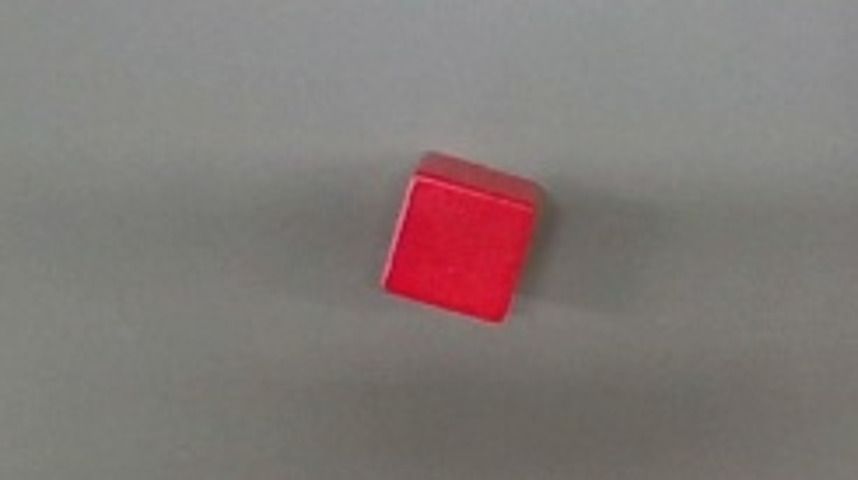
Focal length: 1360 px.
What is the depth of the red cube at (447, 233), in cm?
51.6
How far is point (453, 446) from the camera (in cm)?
58.4
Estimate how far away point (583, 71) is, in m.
0.561
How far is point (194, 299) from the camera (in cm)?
57.2
